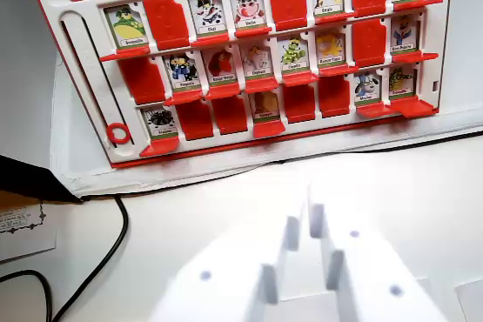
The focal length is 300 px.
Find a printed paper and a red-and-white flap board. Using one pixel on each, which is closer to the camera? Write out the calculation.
Printed paper: at (20, 228), depth ≈ 28.4 cm
Red-and-white flap board: at (81, 66), depth ≈ 24.1 cm
Compare the depths: 24.1 < 28.4
Answer: red-and-white flap board
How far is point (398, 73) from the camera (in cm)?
27.3
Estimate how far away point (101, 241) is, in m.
0.278
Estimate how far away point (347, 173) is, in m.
0.290
